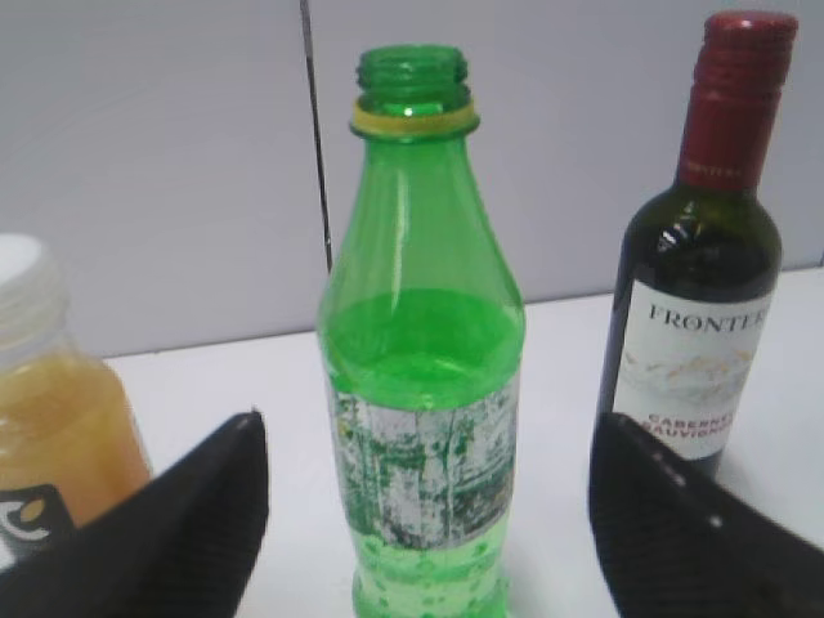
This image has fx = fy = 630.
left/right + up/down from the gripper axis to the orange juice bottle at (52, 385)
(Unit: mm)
The in-plane displacement from the gripper axis to the orange juice bottle at (52, 385) amounts to 115 millimeters to the left and 24 millimeters down.
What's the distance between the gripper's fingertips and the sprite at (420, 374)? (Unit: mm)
The fingertips are 52 millimeters from the sprite at (420, 374).
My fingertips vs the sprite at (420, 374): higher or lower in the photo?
In the photo, the fingertips appear lower than the sprite at (420, 374).
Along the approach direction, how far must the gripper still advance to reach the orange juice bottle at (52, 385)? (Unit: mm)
That'd be 73 millimeters.
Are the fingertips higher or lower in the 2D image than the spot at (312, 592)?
In the 2D image, the fingertips appear higher than the spot at (312, 592).
